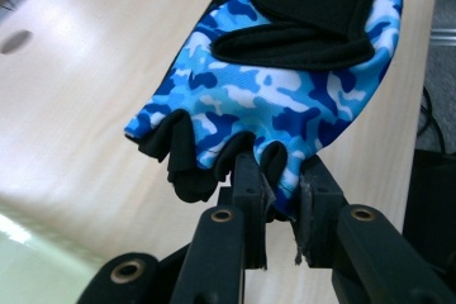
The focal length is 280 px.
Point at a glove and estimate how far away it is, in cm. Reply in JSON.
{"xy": [272, 79], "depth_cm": 8.6}
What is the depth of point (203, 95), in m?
0.089
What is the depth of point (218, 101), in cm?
8.9
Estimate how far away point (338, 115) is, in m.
0.089
